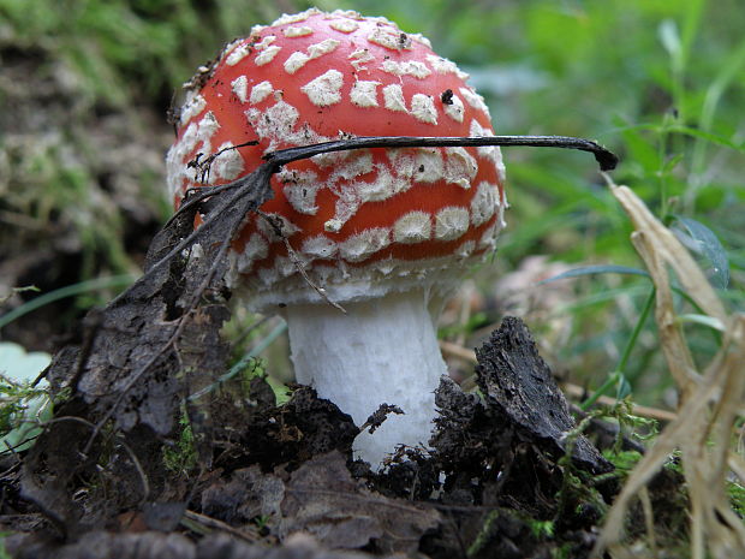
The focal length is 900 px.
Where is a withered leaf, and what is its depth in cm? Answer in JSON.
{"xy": [350, 510], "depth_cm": 17.0}
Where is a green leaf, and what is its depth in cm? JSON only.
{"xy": [596, 272], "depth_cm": 22.0}
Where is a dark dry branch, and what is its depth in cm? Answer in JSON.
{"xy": [423, 141], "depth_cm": 18.5}
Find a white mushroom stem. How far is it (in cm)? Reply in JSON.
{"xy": [371, 364], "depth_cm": 21.4}
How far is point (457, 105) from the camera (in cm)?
20.1
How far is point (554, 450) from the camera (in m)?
0.179
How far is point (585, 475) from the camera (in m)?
0.179
